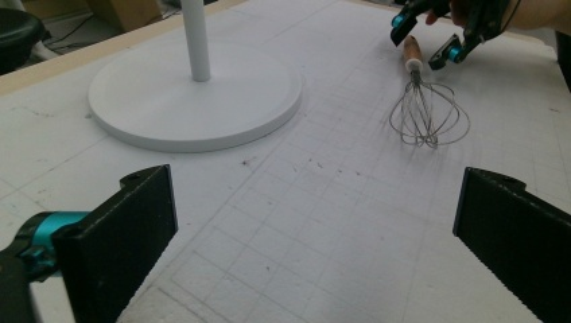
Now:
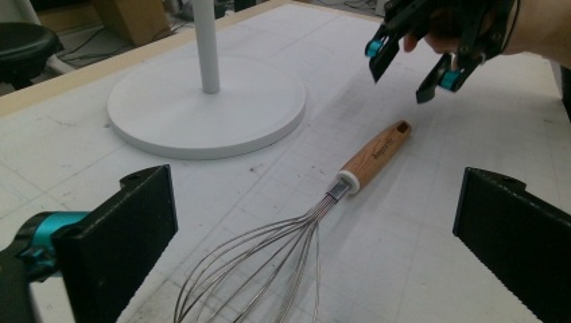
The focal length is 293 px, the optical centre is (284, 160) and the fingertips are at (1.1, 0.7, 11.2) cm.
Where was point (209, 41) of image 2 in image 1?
[197, 24]
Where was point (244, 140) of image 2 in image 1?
[236, 131]
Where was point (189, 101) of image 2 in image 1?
[176, 90]
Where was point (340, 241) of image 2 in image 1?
[339, 240]
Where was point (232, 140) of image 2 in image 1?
[223, 131]
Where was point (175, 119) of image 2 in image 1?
[162, 109]
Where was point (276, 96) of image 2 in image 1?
[270, 84]
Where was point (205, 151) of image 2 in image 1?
[194, 143]
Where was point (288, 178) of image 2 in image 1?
[284, 172]
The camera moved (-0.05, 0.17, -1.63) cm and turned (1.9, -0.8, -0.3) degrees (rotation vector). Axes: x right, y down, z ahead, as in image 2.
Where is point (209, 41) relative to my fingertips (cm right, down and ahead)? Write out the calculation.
Match in image 1: (197, 24)
Lens distortion: small
Without the rotation = (197, 24) rotated by (-1.9, 0.8, 0.3) degrees = (203, 36)
Disparity in x = 203 - 209 = -6 px, too small to triangulate
Estimated depth ≈ 28.2 cm
Right of the camera ≈ -7.3 cm
Down from the camera ≈ -11.6 cm
Offset = (right, down, depth) - fingertips = (-7.3, -11.6, 28.2) - (1.1, 0.7, 11.2) = (-8.4, -12.3, 17.0) cm
Between the fingers? no
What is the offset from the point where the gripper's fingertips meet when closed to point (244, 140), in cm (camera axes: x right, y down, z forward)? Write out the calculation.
Match in image 1: (236, 131)
Lens distortion: small
Without the rotation = (236, 131) rotated by (-1.9, 0.8, 0.3) degrees = (240, 141)
Disparity in x = 240 - 244 = -4 px, too small to triangulate
Estimated depth ≈ 25.6 cm
Right of the camera = (x - centre x) * depth / focal length = (244 - 284) * 25.6 / 293 = -3.5 cm
Down from the camera = (y - centre y) * depth / focal length = (140 - 160) * 25.6 / 293 = -1.7 cm
Offset = (right, down, depth) - fingertips = (-3.5, -1.7, 25.6) - (1.1, 0.7, 11.2) = (-4.6, -2.4, 14.4) cm
Between the fingers? no
